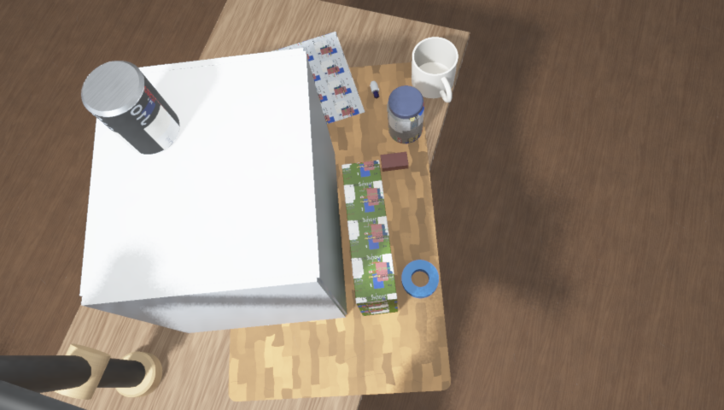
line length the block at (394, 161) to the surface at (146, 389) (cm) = 59.3
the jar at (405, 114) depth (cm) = 92.2
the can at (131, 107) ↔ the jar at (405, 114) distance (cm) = 47.9
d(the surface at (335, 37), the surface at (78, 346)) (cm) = 76.5
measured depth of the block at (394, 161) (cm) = 99.9
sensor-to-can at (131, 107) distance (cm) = 58.6
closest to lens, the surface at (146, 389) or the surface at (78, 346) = surface at (78, 346)
